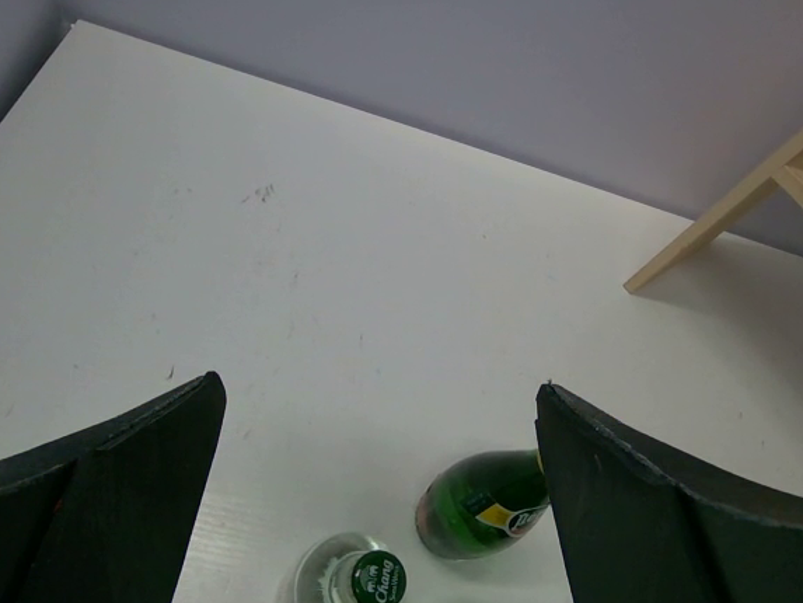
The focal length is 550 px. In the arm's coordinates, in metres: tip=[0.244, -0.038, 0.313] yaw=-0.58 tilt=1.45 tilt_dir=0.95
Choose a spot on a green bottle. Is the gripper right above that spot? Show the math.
Green bottle: pixel (484, 502)
Where the gripper would land: (260, 565)
Offset right in the image ~ 0.125 m
Offset up in the image ~ 0.030 m
Image right, in the arm's axes = (cos(yaw), sin(yaw)) = (cos(-0.58), sin(-0.58)) = (0.836, -0.548)
Image up, in the arm's axes = (-sin(yaw), cos(yaw)) = (0.548, 0.836)
Move = offset right * image right + offset up * image up = 0.125 * (0.836, -0.548) + 0.030 * (0.548, 0.836) = (0.121, -0.043) m
New position = tip + move = (0.244, -0.038) + (0.121, -0.043) = (0.365, -0.081) m
Length of the move = sqrt(0.121**2 + (-0.043)**2) = 0.128 m
Lined up (within 0.02 m)? 0.128 >= 0.02, so no
